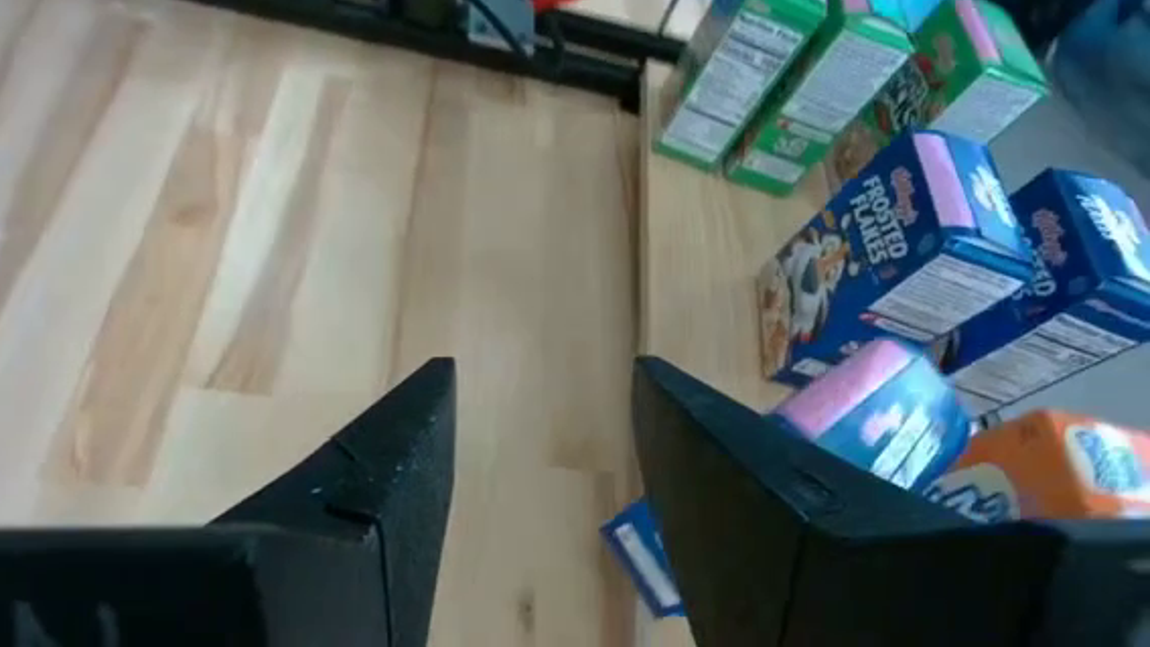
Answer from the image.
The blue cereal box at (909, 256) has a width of eight centimetres.
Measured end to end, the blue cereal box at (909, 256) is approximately thirteen centimetres.
